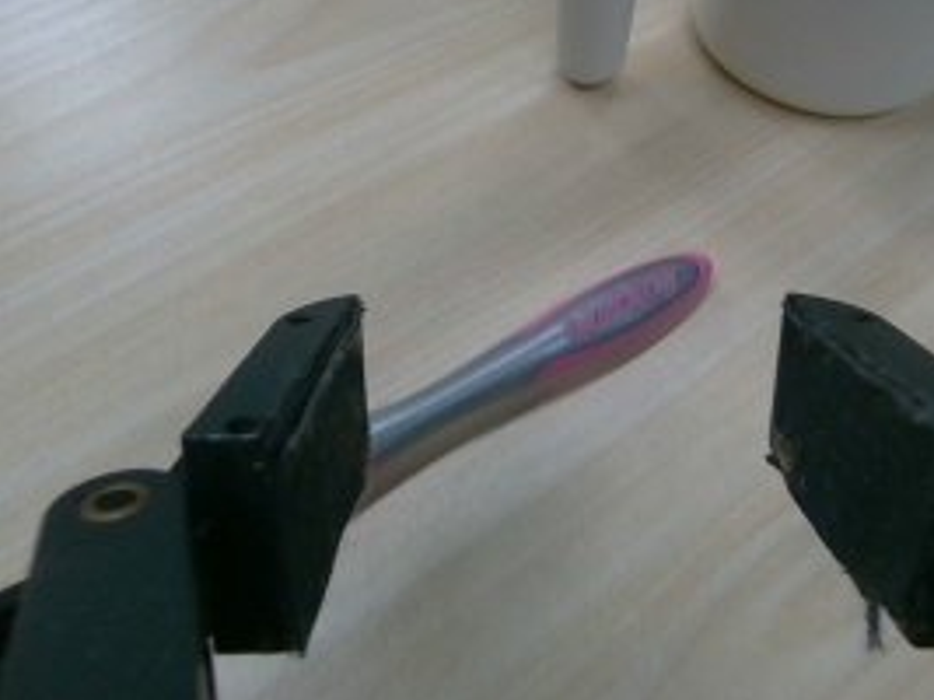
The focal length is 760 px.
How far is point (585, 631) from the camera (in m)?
0.128
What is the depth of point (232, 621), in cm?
7.2
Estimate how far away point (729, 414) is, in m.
0.149
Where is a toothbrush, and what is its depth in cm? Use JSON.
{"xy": [543, 362], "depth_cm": 15.1}
